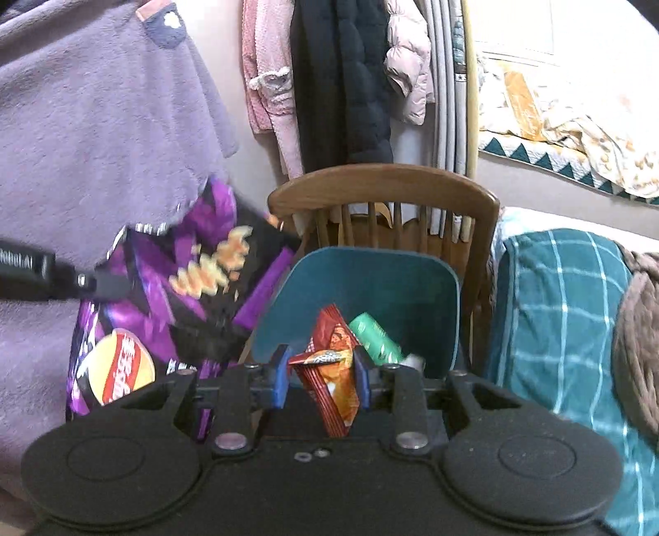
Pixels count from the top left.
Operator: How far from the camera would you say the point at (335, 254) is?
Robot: The distance between the lens and the point at (335, 254) is 17 in.
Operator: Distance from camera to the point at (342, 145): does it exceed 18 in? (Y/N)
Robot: Y.
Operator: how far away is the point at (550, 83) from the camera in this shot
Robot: Measured from the camera, the point at (550, 83) is 39 in away.
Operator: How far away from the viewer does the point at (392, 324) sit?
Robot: The z-distance from the camera to the point at (392, 324) is 19 in.
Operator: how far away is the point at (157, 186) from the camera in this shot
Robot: From where the picture was taken, the point at (157, 186) is about 21 in away.
